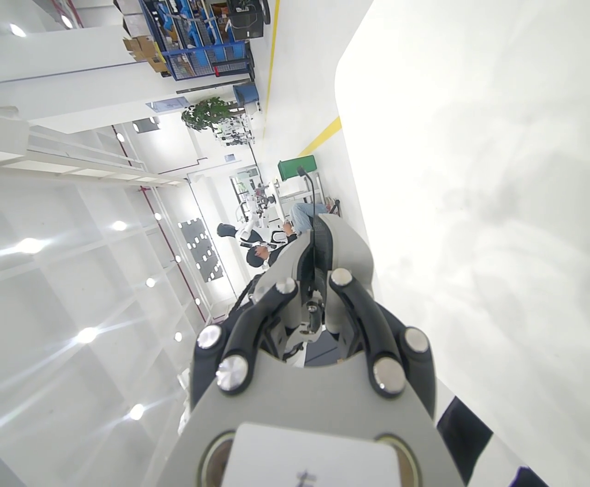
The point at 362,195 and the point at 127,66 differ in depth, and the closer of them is the point at 362,195.
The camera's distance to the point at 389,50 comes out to 253 mm.
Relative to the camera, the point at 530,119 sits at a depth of 155 mm.
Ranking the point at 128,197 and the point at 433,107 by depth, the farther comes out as the point at 128,197.
